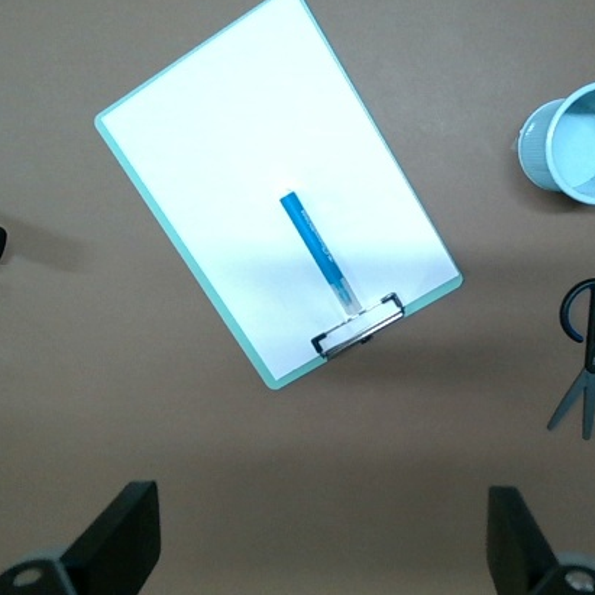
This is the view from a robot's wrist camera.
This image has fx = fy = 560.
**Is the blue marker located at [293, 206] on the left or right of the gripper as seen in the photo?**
left

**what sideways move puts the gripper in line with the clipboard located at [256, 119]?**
85 mm left

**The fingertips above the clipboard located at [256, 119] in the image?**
no

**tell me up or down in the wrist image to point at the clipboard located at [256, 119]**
up

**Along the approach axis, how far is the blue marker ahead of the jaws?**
approx. 363 mm

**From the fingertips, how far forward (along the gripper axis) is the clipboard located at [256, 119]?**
approx. 371 mm

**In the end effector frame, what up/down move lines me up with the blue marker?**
101 mm up

